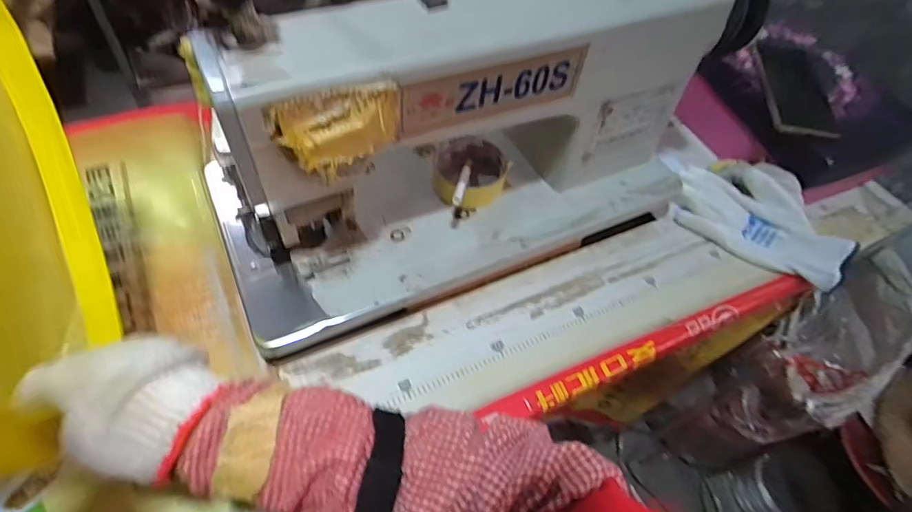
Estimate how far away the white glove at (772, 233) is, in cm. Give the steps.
Endpoints: (663, 160), (851, 255)
True size ≈ 25.5 cm
Size in pixels = √((851 - 663)² + (255 - 160)²) = 211 px
Focal length ≈ 490 px
Depth = focal length · true size / size in pixels = 490 · 25.5 / 211 = 59.2 cm
